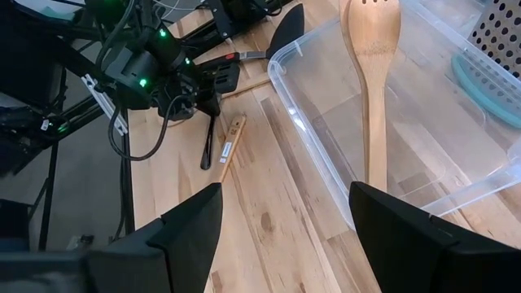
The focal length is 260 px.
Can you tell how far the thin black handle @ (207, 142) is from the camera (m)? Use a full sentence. From the lens, the thin black handle @ (207, 142) is about 0.517 m away.
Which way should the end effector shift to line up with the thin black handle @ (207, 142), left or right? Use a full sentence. The lateral correction needed for the thin black handle @ (207, 142) is to the left.
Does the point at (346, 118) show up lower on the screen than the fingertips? No.
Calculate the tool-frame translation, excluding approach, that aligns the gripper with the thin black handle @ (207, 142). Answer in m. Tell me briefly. You'd move 0.126 m to the left and 0.119 m down.
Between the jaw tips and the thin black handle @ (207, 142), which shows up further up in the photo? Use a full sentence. In the photo, the thin black handle @ (207, 142) appears further up.
